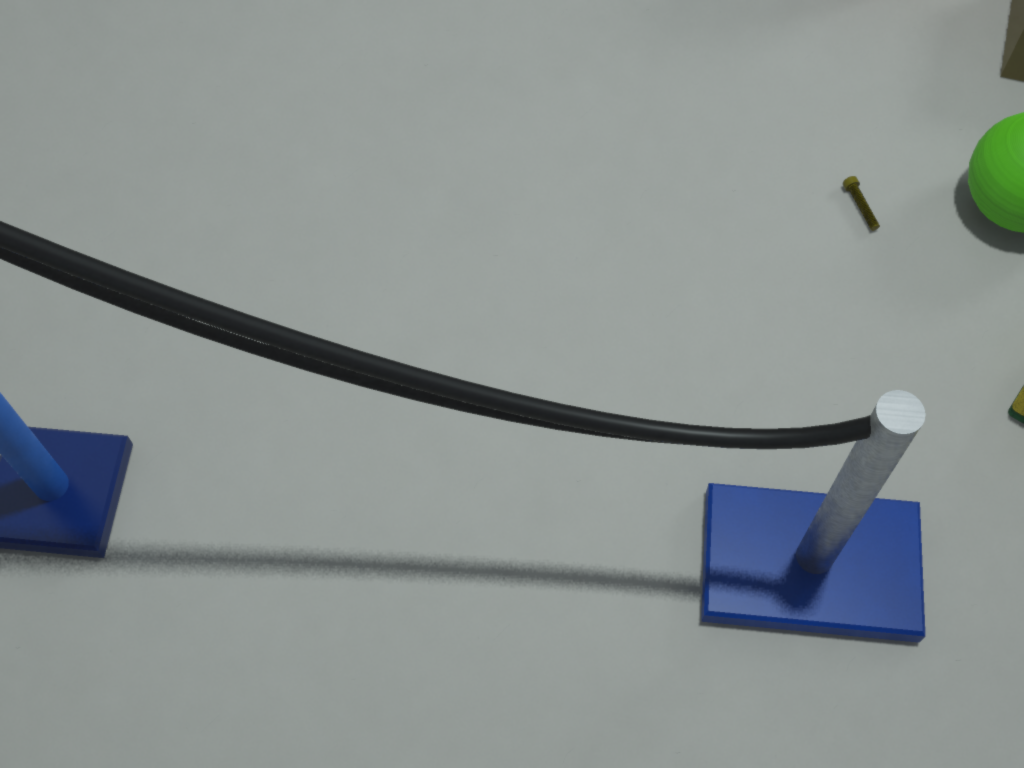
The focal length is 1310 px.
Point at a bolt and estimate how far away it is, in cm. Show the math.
Location: (860, 201)
Edge pixels: (847, 178), (878, 226)
Size in pixels = sqrt((878 - 847)^2 + (226 - 178)^2) = 57 px
Actual size: about 3.6 cm
Distance = focal length * actual size / size in pixels = 1310 * 3.6 / 57 = 82.7 cm
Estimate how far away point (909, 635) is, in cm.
65.4
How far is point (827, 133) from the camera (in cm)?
81.0
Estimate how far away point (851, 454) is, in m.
0.56
